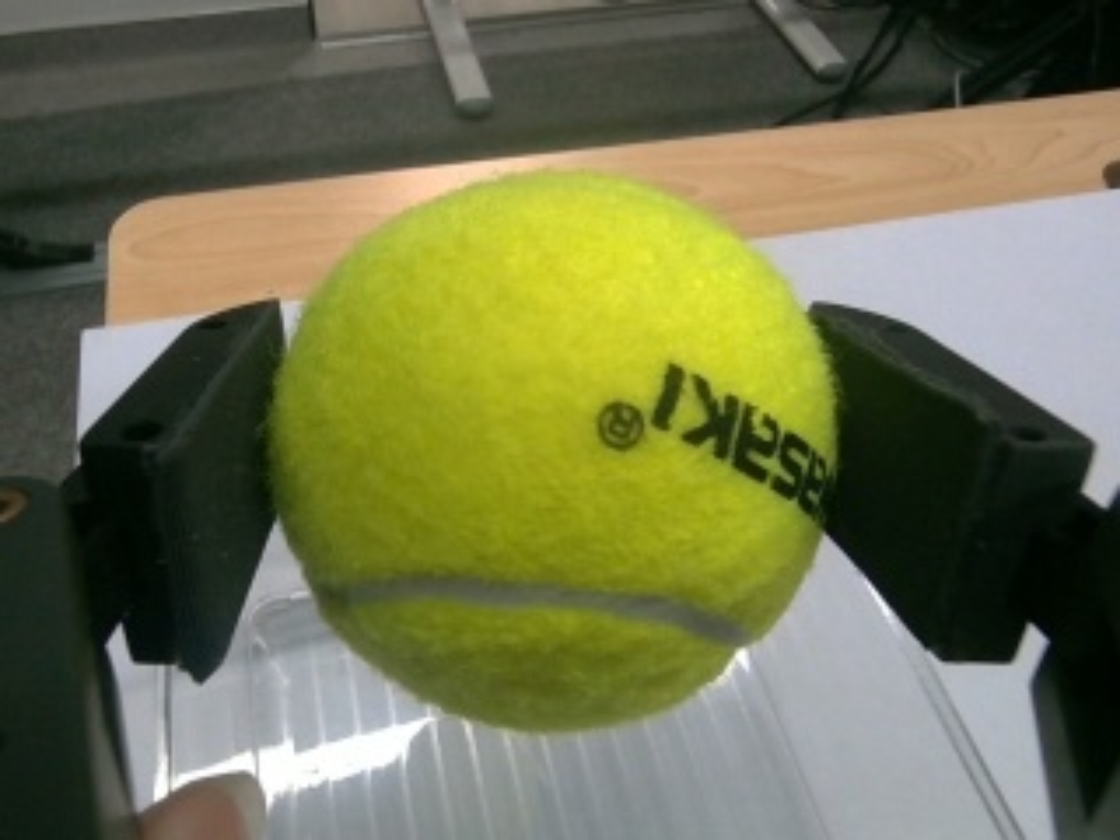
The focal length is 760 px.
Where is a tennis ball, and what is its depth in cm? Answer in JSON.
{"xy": [551, 418], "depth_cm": 7.7}
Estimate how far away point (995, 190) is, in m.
0.416
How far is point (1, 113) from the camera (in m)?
1.435
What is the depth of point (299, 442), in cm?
8.9
